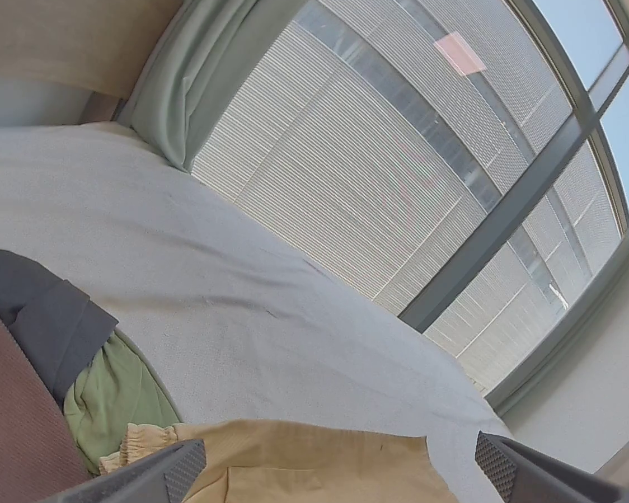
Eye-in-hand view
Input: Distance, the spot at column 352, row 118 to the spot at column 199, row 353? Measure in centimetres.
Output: 107.2
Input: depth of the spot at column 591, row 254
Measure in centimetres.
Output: 148.1
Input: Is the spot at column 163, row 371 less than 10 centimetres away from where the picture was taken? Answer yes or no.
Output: no
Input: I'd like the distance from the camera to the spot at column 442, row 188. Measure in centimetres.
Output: 130.3
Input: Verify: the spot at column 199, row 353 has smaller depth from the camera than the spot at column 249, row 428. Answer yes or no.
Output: no
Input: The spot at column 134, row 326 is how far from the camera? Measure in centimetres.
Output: 29.4
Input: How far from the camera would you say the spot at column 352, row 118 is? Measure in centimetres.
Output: 112.4
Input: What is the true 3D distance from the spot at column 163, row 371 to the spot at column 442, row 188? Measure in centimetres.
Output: 135.4
